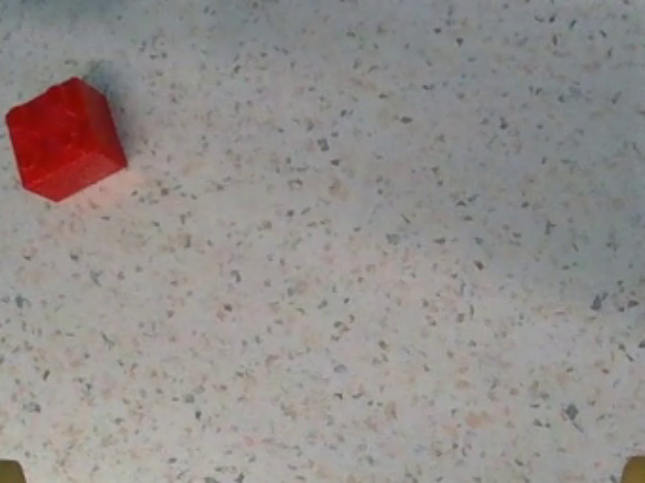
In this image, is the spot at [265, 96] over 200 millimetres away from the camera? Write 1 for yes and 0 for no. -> 1
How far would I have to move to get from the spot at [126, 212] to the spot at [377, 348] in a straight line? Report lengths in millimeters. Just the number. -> 102
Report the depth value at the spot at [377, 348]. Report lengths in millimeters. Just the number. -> 228
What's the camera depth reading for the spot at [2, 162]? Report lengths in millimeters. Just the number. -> 282
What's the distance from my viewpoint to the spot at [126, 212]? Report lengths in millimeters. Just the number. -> 262
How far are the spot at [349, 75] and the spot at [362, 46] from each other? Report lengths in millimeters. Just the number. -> 11
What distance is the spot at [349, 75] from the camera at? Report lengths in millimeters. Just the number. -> 249
